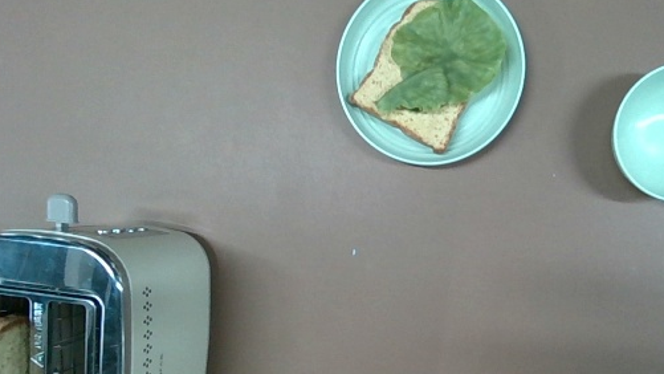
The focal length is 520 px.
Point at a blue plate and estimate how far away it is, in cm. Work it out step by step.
Location: (489, 112)
Edge pixels: (337, 68), (524, 68)
Size in the image = 524 − 337 = 187 px
True size ≈ 19.9 cm
Depth = focal length × true size / size in the image = 520 × 19.9 / 187 = 55.3 cm
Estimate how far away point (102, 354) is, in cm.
43.9
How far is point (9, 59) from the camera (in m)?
0.601
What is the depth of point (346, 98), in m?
0.554
